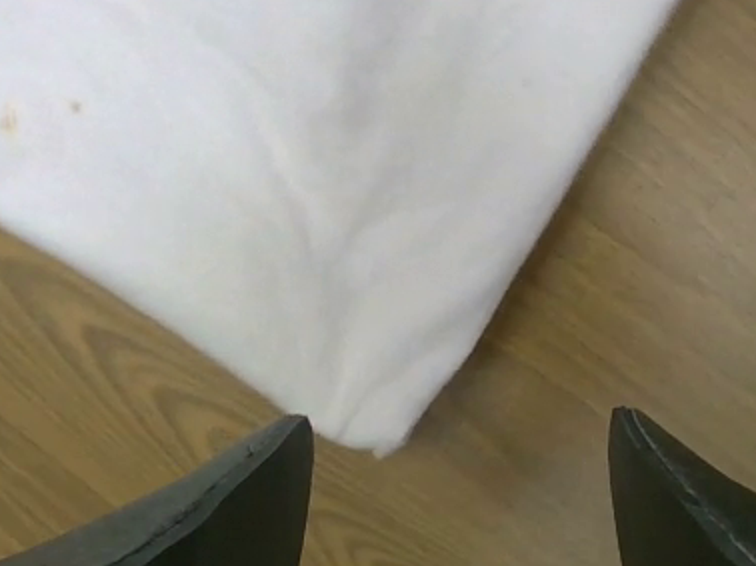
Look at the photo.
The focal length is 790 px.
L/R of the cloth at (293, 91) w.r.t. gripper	left
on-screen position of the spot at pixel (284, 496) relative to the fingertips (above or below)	below
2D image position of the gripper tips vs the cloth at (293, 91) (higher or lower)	lower
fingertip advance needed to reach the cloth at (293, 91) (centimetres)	10.2
